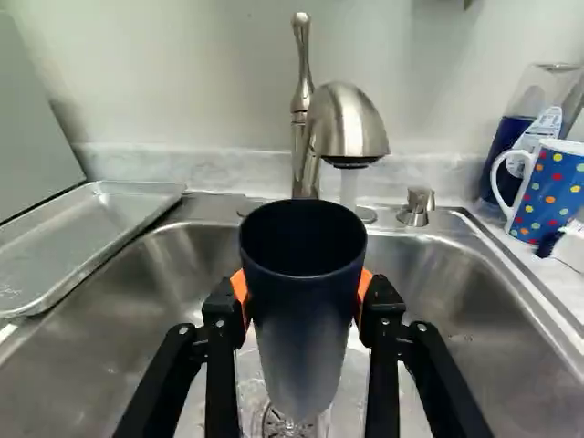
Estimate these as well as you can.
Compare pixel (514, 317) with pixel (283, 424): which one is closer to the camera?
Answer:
pixel (514, 317)
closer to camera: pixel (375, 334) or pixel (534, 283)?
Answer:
pixel (375, 334)
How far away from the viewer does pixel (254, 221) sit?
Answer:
roughly 125 mm
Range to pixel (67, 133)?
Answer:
roughly 480 mm
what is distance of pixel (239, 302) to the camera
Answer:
roughly 134 mm
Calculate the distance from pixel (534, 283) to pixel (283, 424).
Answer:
roughly 403 mm
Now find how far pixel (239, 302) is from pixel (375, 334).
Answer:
roughly 80 mm
